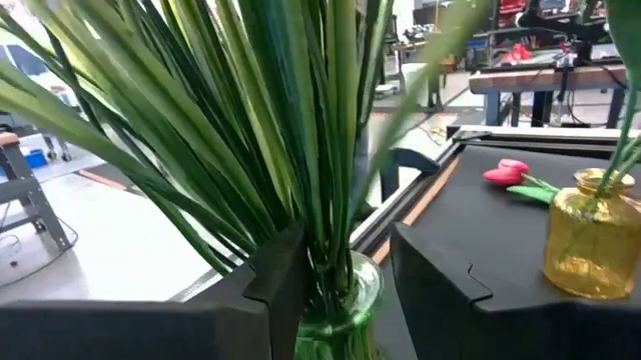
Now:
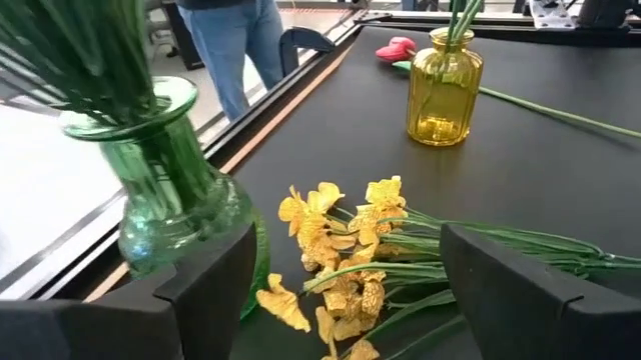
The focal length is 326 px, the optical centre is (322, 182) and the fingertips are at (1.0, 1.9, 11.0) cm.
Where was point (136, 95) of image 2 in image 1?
[342, 277]
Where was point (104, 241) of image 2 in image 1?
out of view
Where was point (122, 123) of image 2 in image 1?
[325, 315]
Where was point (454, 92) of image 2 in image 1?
[608, 240]
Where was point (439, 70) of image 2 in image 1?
[587, 215]
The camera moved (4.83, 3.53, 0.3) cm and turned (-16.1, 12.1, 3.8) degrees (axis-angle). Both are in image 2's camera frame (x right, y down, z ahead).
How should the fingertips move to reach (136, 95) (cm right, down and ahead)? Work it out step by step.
In image 1: (342, 277)
Lens distortion: small
With the camera's turn undone = (342, 277) rotated by (16.1, -12.1, -3.8) degrees = (276, 184)
Shift in x = 276 - 136 = 140 px
Pixels from centre = 276 - 322 = -46 px
Depth = (focal length * move right - pixels from centre * move ahead) / shift = (326 * 4.83 - (-46) * 0.3) / 140 = (1574.58 - (-13.8)) / 140 = 1588.38 / 140 = 11.3 cm
Right of the camera = (x - centre x) * depth / focal length = (136 - 322) * 11.3 / 326 = -6.4 cm
Down from the camera = (y - centre y) * depth / focal length = (95 - 182) * 11.3 / 326 = -3.0 cm
From the fingertips = (right, down, depth) - fingertips = (-6.4, -3.0, 11.3) - (1.0, 1.9, 11.0) = (-7.4, -4.9, 0.3) cm
Would closing now pinch that exact spot? no
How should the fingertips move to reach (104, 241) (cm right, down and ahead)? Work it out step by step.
In image 1: out of view, so can't triangulate
Depth by eye ~ 23.8 cm
Right of the camera ~ -16.1 cm
Down from the camera ~ 4.3 cm
From the fingertips = (right, down, depth) - fingertips = (-16.1, 4.3, 23.8) - (1.0, 1.9, 11.0) = (-17.1, 2.4, 12.8) cm
Would closing now pinch that exact spot? no
